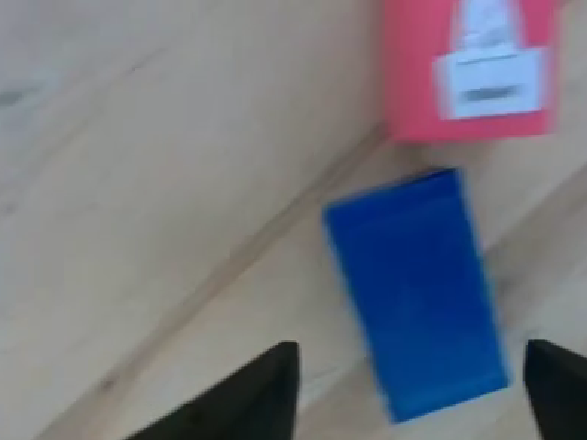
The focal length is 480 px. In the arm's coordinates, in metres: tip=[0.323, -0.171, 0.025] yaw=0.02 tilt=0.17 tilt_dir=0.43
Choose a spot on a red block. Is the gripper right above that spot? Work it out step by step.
Red block: at (470, 67)
Going straight down, the gripper lands at: (394, 329)
Offset right in the image ≈ 0.011 m
Offset up in the image ≈ 0.061 m
Image right, in the arm's axes = (cos(yaw), sin(yaw)) = (cos(0.02), sin(0.02)) = (1.000, 0.020)
Image up, in the arm's axes = (-sin(yaw), cos(yaw)) = (-0.020, 1.000)
Move = offset right * image right + offset up * image up = 0.011 * (1.000, 0.020) + 0.061 * (-0.020, 1.000) = (0.010, 0.061) m
Goal = tip + move = (0.323, -0.171) + (0.010, 0.061) = (0.333, -0.110) m
Distance to move = sqrt(0.010^2 + 0.061^2) = 0.062 m
Lined up (within 0.02 m)? 0.062 >= 0.02, so no
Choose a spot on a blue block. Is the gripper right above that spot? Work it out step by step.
Blue block: at (416, 295)
Going straight down, the gripper lands at: (394, 329)
Offset right in the image ≈ 0.006 m
Offset up in the image ≈ 0.009 m
Image right, in the arm's axes = (cos(yaw), sin(yaw)) = (cos(0.02), sin(0.02)) = (1.000, 0.020)
Image up, in the arm's axes = (-sin(yaw), cos(yaw)) = (-0.020, 1.000)
Move = offset right * image right + offset up * image up = 0.006 * (1.000, 0.020) + 0.009 * (-0.020, 1.000) = (0.006, 0.009) m
Goal = tip + move = (0.323, -0.171) + (0.006, 0.009) = (0.329, -0.162) m
Distance to move = sqrt(0.006^2 + 0.009^2) = 0.011 m
Lined up (within 0.02 m)? 0.011 < 0.02, so yes
